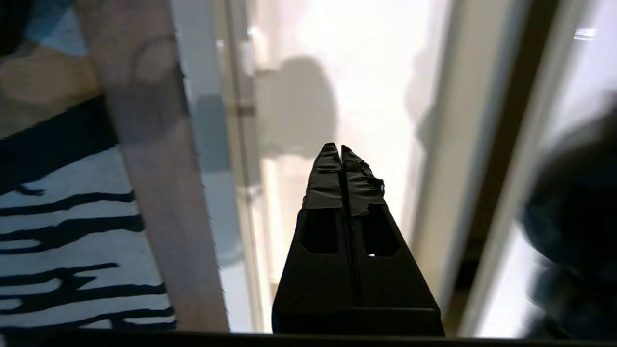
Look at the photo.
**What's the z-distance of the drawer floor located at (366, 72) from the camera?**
0.272 m

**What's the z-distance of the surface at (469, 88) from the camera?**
0.257 m

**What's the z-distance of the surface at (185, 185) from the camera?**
0.625 m

